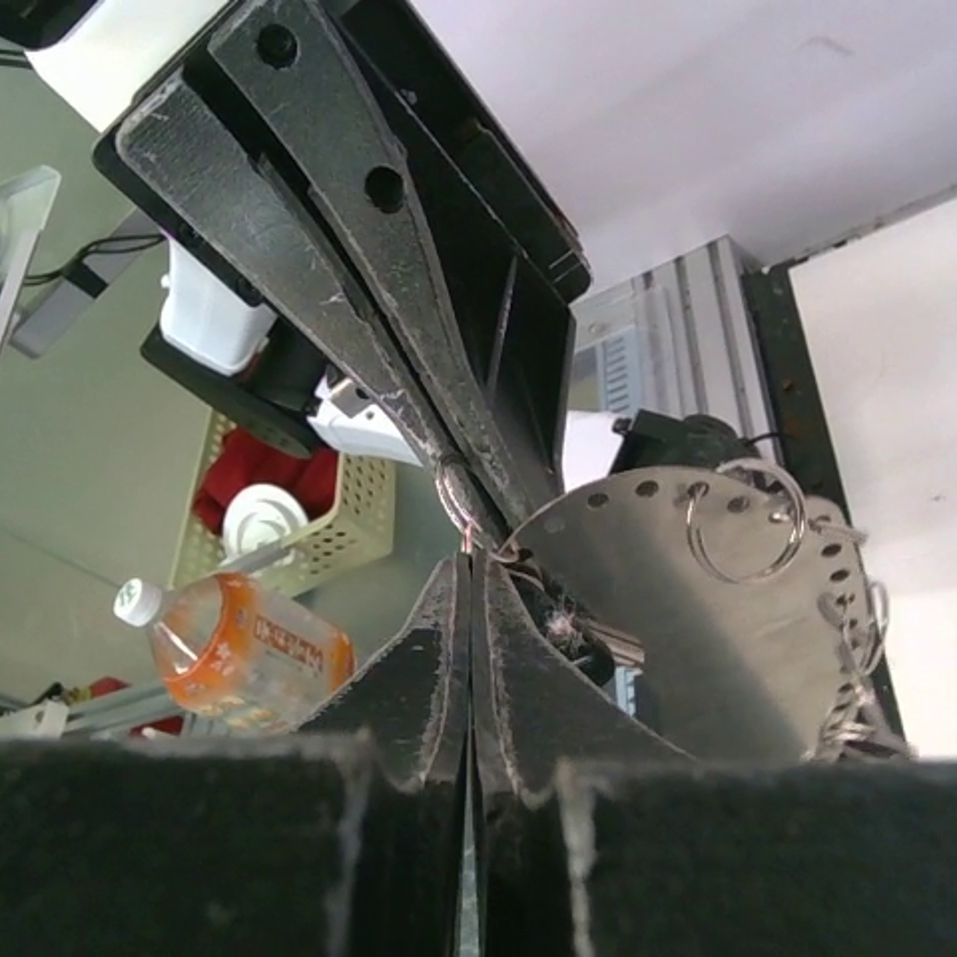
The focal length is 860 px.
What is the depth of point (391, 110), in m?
0.178
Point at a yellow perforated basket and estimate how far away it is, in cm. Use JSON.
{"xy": [345, 539], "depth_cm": 73.8}
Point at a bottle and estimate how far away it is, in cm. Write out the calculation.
Location: (252, 658)
Endpoints: (193, 713), (258, 587)
Size in the image = sqrt((258 - 193)^2 + (713 - 587)^2) = 142 px
Actual size ≈ 9.8 cm
Distance from the camera = focal length * actual size / size in the image = 860 * 9.8 / 142 = 59.4 cm
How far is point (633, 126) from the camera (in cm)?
63.8
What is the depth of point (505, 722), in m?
0.080
